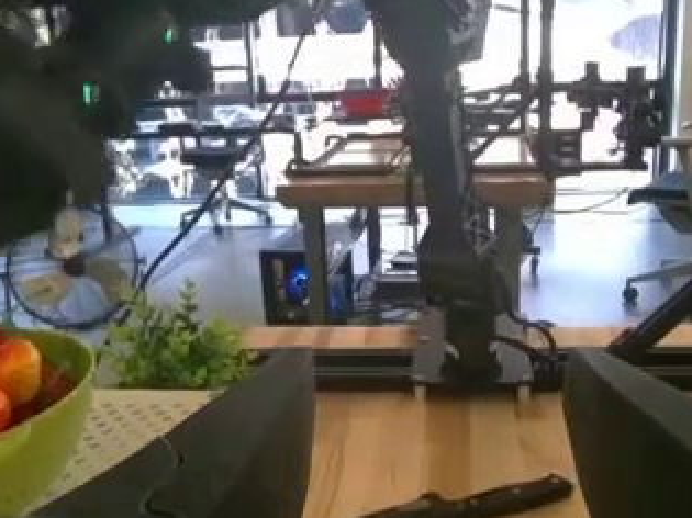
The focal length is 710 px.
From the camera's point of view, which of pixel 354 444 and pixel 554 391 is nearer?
pixel 354 444

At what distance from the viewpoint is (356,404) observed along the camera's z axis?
73.1 cm

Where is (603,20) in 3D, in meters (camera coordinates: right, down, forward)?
(1.498, -1.387, 4.043)

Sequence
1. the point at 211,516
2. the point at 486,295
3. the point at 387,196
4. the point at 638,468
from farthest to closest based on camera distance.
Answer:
1. the point at 387,196
2. the point at 486,295
3. the point at 638,468
4. the point at 211,516

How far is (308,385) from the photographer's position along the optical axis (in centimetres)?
9.5

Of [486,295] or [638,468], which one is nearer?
[638,468]

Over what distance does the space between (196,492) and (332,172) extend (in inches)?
82.35

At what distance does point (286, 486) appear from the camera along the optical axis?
0.276 ft

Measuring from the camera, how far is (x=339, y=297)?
104.35 inches

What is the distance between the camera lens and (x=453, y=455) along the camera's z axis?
62.6 cm

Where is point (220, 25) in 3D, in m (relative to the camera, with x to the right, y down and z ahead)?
(-0.072, -0.136, 0.417)

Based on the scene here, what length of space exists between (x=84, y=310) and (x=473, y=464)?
2.898 meters

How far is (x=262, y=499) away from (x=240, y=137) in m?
4.500

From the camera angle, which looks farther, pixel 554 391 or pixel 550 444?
pixel 554 391

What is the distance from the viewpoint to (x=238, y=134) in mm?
4460

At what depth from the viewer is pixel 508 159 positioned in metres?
2.211

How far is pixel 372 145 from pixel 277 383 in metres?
2.483

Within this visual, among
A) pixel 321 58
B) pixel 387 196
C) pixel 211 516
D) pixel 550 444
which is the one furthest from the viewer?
pixel 321 58

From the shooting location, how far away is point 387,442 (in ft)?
2.150

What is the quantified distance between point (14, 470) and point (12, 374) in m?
0.047

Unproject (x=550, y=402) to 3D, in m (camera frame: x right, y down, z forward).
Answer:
(0.204, 0.144, 0.700)

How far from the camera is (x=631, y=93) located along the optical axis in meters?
2.067

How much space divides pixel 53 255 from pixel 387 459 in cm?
294.1
